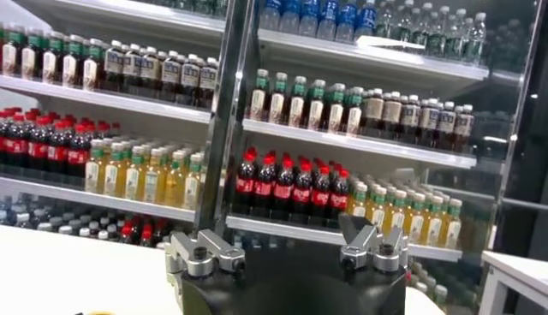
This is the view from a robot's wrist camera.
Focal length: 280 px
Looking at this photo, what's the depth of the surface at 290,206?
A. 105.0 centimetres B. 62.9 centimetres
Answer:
A
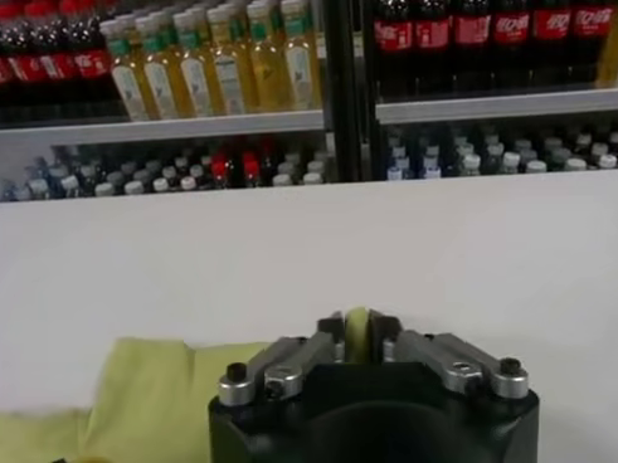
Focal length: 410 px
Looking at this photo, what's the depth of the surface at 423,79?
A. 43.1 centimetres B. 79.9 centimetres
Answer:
B
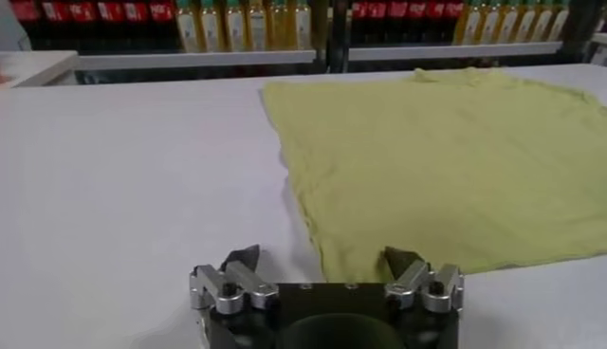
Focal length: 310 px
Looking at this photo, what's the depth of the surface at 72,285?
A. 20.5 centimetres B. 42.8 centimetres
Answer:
A
